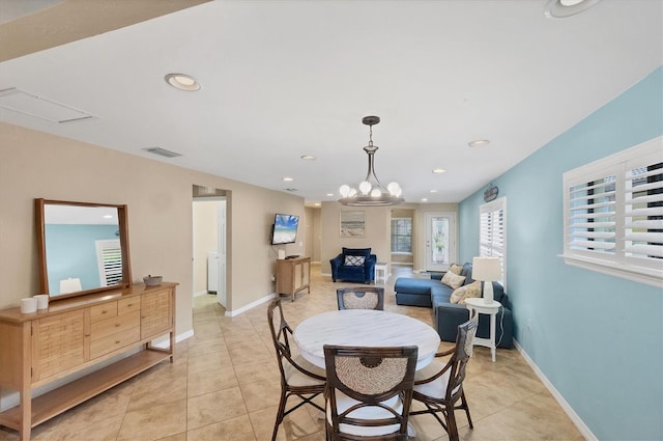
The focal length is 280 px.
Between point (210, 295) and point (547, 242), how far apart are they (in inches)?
255

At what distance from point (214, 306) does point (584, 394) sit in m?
5.55

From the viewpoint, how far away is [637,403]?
5.35 ft

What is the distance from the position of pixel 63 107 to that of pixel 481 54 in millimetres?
2680

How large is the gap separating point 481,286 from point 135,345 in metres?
4.29

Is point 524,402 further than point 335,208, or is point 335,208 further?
point 335,208

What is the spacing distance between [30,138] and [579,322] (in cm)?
479

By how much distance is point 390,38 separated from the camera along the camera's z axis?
49.2 inches

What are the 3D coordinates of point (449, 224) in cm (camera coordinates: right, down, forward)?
(401, 14, 964)

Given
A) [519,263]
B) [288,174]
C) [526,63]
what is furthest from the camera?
[288,174]

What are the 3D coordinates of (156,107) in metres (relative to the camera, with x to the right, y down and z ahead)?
(-1.22, -0.79, 1.98)

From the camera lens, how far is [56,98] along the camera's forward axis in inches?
72.7

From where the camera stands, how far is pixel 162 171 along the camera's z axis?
12.0 ft

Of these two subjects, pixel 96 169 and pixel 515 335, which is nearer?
pixel 96 169

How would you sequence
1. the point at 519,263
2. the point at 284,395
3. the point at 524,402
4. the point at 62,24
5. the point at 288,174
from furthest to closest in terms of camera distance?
the point at 288,174 → the point at 519,263 → the point at 524,402 → the point at 284,395 → the point at 62,24

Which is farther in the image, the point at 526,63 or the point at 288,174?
the point at 288,174

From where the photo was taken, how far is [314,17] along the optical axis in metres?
1.12

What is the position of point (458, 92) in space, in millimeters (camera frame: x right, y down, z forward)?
(784, -787, 1744)

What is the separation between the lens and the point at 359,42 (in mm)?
1271

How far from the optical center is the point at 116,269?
305 centimetres

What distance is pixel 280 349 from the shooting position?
207cm

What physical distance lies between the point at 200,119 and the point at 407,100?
1565 mm

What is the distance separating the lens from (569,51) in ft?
4.38
